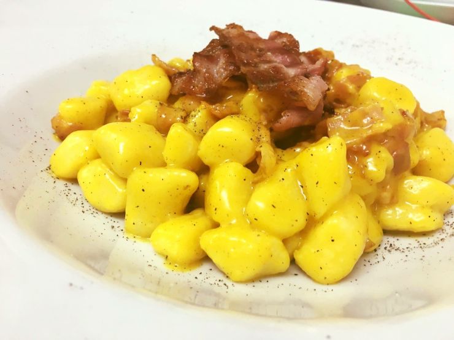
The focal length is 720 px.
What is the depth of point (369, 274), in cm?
23.9
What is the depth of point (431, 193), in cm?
25.3
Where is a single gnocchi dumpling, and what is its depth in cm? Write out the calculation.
Position in the image: (245, 252)
Edges: (200, 241), (289, 263)
Apparent size = sqrt((289 - 200)^2 + (263 - 241)^2) = 92 px
True size ≈ 2.9 cm
Depth = focal length * true size / apparent size = 720 * 2.9 / 92 = 22.7 cm
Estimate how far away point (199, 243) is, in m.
0.236
